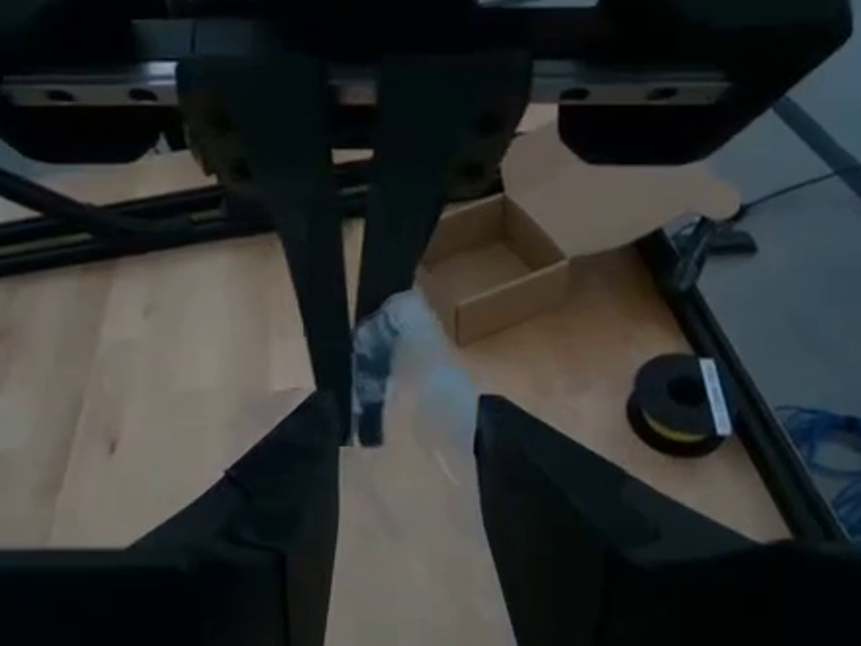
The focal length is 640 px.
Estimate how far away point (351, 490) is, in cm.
46.8
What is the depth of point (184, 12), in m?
0.137
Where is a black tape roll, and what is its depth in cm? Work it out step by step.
Location: (668, 404)
Edges: (654, 358), (686, 457)
Size in pixels = √((686 - 654)² + (457 - 358)²) = 104 px
Real size ≈ 7.2 cm
Distance = focal length × real size / size in pixels = 640 × 7.2 / 104 = 44.3 cm
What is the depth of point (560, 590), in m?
0.069
